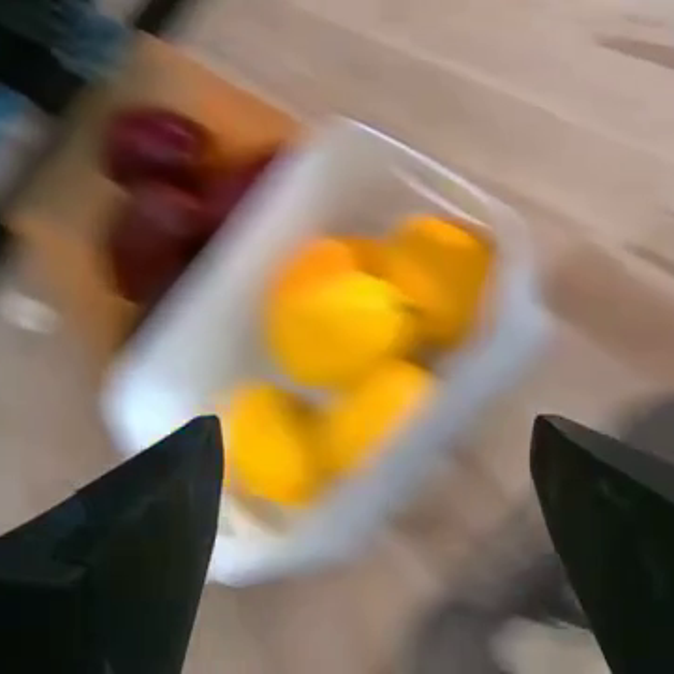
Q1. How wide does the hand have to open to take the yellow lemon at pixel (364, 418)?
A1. 28 millimeters

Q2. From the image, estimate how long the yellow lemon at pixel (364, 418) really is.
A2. 63 millimeters

